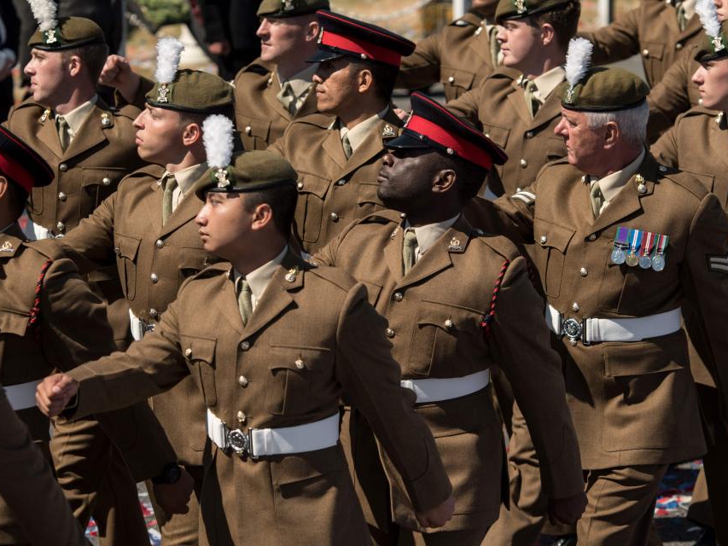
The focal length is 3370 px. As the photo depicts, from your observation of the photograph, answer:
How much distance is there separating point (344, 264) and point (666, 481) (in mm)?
4951

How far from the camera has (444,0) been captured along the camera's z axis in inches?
1577

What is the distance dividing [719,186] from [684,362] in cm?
168

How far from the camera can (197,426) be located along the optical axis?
1269 centimetres

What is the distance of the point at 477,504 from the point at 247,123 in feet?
18.1

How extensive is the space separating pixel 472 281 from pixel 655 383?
1629 millimetres

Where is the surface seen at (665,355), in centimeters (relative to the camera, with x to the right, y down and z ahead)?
(112, 31, 1253)

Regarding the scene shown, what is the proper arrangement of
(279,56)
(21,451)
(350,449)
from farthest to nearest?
(279,56) → (350,449) → (21,451)

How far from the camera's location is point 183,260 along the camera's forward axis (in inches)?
502

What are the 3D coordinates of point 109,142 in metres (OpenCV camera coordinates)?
(-1.14, -0.59, 15.08)

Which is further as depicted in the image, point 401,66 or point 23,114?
point 401,66

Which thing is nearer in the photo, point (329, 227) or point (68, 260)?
point (68, 260)

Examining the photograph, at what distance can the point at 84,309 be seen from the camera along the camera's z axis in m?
10.9

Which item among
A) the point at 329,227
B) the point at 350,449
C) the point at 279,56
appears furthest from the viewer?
the point at 279,56

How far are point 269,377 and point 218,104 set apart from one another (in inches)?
130

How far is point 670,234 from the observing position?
12.4 meters

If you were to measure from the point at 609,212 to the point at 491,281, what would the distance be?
1519 mm

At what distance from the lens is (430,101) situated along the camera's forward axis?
455 inches

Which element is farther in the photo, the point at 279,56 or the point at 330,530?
the point at 279,56

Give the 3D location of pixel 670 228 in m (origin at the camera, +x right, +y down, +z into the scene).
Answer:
(1.12, -0.16, 12.36)

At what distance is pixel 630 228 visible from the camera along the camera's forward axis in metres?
12.5

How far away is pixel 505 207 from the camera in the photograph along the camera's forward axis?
1315 centimetres

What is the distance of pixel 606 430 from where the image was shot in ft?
41.6
